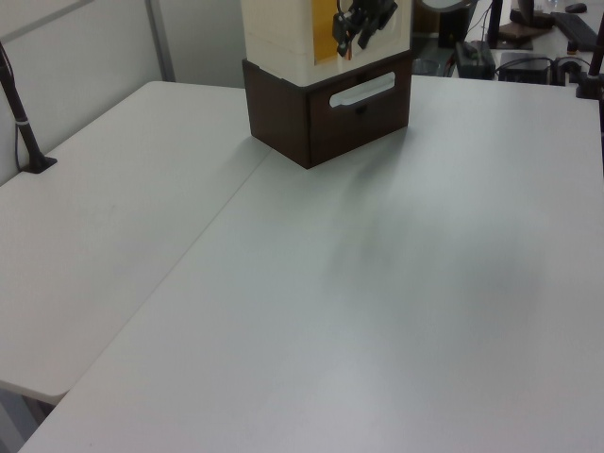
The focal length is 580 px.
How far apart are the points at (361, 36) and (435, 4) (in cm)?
29.7
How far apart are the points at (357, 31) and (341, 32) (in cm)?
3.7
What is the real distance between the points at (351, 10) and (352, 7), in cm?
0.8
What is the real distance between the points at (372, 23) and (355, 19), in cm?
6.6
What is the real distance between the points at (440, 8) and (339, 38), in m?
0.256
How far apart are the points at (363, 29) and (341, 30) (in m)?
0.100
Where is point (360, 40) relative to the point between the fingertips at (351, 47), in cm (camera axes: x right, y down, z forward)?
1.9, -1.6, 0.2
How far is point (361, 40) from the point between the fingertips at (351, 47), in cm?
2.6
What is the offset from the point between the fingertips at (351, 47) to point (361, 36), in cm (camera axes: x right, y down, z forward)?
2.0, -2.1, -0.5
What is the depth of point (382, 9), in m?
1.031
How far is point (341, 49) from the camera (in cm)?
113.0
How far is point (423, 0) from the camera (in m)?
0.877
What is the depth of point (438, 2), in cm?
86.8
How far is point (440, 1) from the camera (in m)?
0.866
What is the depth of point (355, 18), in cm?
105.4
